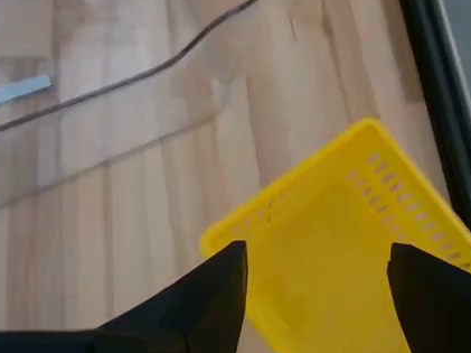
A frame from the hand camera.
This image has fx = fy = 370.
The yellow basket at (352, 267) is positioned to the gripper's right.
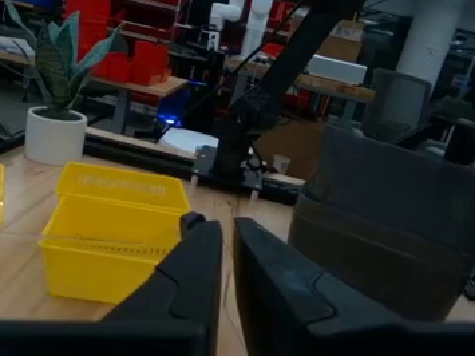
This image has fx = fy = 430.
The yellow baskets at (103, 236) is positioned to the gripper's left.
